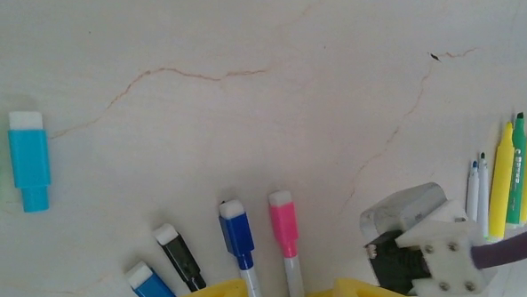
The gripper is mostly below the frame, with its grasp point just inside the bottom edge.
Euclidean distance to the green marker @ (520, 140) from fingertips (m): 0.37
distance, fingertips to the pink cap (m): 0.12
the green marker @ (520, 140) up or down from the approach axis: down
